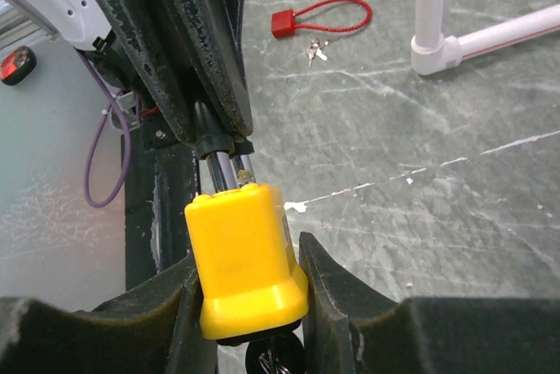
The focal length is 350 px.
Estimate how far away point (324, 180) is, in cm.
42.4
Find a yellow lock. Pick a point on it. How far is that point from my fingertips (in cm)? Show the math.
Where the fingertips would meet: at (262, 239), depth ≈ 14.9 cm
Yellow lock: at (253, 282), depth ≈ 8.9 cm
Forward = object depth - fingertip depth = 8.9 - 14.9 = -6.0 cm
Right of the fingertips ≈ 0.0 cm
Down from the fingertips ≈ 0.3 cm
Straight-line distance = sqrt(forward^2 + right^2 + down^2) = sqrt((-6.0)^2 + 0.0^2 + 0.3^2) = 6.0 cm
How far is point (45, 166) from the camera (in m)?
0.60
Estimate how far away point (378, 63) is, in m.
0.45
